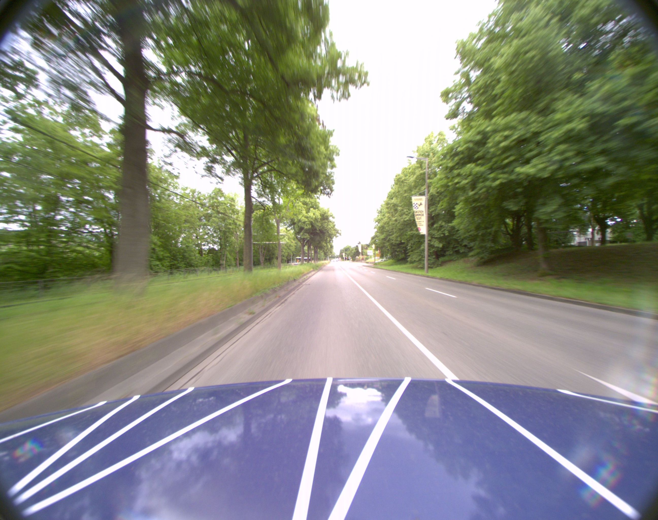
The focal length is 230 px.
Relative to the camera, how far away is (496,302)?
29.7 ft

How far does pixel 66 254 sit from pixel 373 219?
52385 mm

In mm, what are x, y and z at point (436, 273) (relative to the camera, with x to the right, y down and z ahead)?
(10441, 1122, 22850)

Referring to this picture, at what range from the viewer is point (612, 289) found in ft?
30.0

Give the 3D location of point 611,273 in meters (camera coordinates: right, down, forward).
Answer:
(12.98, 0.52, 10.66)

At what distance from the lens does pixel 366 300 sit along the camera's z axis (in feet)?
31.4

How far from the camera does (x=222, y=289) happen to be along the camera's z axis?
21.7ft

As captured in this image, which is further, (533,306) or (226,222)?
(226,222)

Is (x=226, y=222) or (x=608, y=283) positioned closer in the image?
(x=608, y=283)

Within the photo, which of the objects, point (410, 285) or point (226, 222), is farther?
point (226, 222)

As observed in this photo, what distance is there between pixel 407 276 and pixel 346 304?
15.3 meters

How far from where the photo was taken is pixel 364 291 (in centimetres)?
1226

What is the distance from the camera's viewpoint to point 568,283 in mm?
10797

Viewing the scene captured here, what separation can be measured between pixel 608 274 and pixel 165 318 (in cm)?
1713

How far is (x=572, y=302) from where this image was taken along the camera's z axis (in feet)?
25.8

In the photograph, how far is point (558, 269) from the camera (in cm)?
1343

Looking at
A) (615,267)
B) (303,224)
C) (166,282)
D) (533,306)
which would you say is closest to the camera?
(166,282)

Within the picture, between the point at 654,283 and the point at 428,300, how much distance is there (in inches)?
330

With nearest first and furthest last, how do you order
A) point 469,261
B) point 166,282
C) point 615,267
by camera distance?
point 166,282
point 615,267
point 469,261

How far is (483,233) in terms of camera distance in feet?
59.5

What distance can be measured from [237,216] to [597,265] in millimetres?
44215

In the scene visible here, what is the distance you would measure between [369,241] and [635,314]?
53502mm

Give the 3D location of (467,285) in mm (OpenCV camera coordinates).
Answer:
(8269, 1362, 13945)
